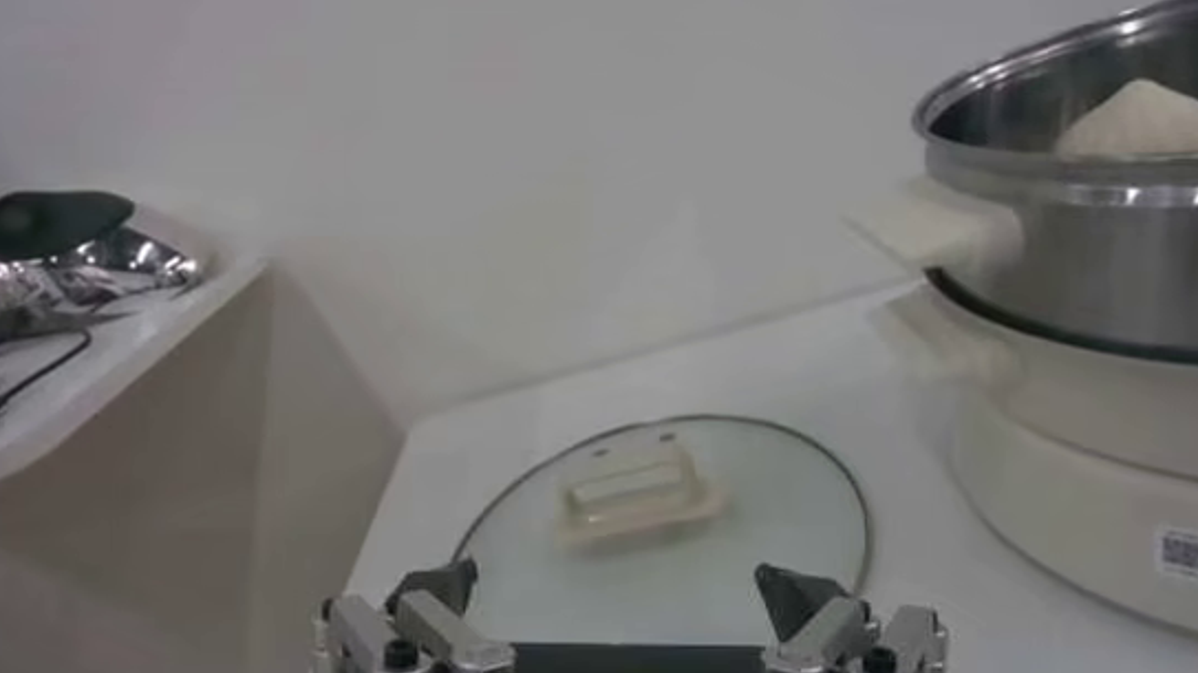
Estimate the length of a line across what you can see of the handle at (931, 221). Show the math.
Actual span ≈ 6.6 cm
Opposite edges: (855, 230), (1013, 213)
Span in the image = √((1013 − 855)² + (230 − 213)²) = 159 px
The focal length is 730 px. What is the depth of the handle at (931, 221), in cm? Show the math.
Distance = focal length × actual span ÷ span in the image = 730 × 6.6 ÷ 159 = 30.3 cm
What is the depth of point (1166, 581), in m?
0.306
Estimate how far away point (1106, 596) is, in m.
0.335
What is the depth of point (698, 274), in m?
0.687
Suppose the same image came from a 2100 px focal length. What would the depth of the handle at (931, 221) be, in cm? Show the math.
Distance = focal length × actual span ÷ span in the image = 2100 × 6.6 ÷ 159 = 87.2 cm
